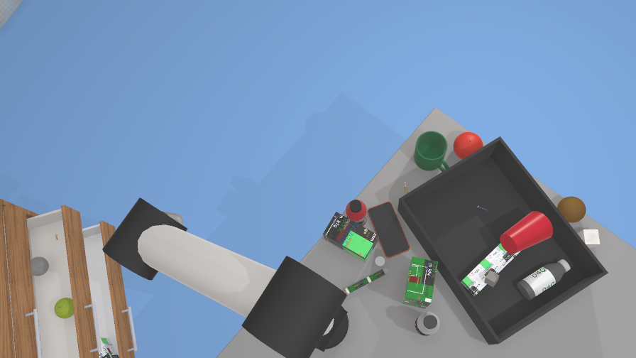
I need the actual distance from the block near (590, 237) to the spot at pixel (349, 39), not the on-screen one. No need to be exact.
Approx. 1.5 metres.
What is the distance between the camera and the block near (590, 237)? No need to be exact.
Approx. 1.3 metres.
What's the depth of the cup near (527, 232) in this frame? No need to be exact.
Approx. 1.3 metres.
